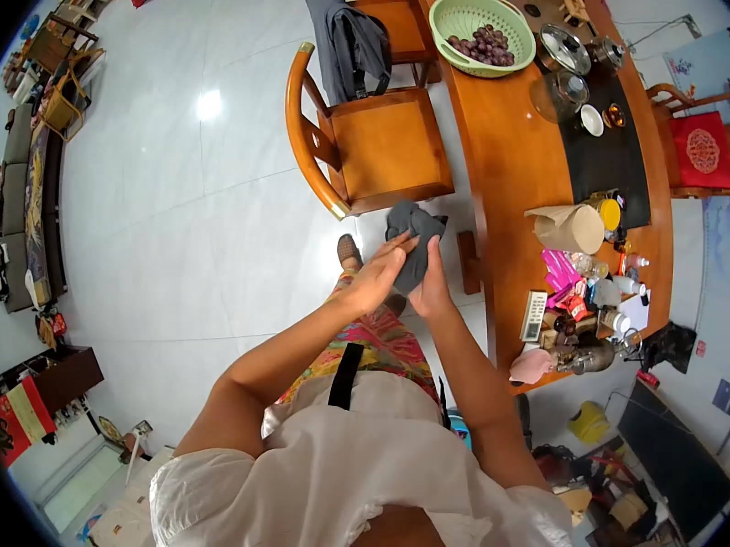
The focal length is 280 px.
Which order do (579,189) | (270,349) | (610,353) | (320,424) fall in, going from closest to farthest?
(320,424) → (270,349) → (610,353) → (579,189)

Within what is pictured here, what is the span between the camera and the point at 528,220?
54.3 cm

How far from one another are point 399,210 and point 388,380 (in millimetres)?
298

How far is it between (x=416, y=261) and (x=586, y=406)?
6.728ft

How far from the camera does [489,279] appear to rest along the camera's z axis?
1.944ft

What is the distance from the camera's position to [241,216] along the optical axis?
1.278m

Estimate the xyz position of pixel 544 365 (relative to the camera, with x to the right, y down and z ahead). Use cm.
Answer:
(42.9, 23.0, 55.3)

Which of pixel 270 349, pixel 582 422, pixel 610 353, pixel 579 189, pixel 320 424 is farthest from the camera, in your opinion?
pixel 582 422

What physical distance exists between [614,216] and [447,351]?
18.97 inches

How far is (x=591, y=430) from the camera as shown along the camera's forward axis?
1.277 metres

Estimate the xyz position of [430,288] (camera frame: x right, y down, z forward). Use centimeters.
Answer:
(10.1, 2.4, 42.8)

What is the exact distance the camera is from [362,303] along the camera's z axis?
39.5cm

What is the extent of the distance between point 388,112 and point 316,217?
605 millimetres

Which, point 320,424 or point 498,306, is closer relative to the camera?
point 320,424

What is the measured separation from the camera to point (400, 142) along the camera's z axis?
81.5 centimetres

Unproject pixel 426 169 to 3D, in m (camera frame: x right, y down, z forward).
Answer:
(0.189, -0.325, 0.817)

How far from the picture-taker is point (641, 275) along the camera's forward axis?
0.516 m

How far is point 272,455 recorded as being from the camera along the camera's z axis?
0.213 m

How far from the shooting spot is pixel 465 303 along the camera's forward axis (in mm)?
1334

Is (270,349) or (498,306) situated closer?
(270,349)

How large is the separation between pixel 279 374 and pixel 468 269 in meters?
1.078

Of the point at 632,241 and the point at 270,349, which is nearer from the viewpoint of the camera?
the point at 270,349

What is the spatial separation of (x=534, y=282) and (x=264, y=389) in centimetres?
58.9
